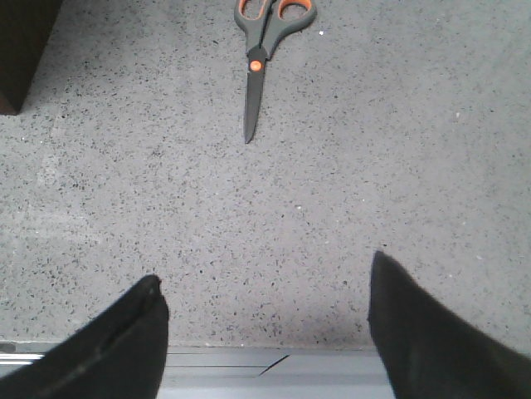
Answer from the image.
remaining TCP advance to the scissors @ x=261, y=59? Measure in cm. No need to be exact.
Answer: Approx. 30 cm.
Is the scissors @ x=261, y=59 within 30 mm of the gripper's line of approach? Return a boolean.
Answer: False
